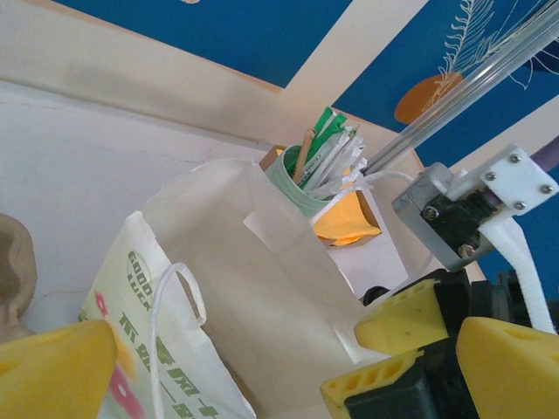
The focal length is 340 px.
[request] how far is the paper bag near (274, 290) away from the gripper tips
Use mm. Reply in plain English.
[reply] Straight-line range from the fingertips to the paper bag near (274, 290): 227mm.
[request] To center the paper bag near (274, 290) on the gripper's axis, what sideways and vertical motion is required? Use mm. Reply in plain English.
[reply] The sideways and vertical offset from the gripper's axis to the paper bag near (274, 290) is 8mm to the left and 133mm down.
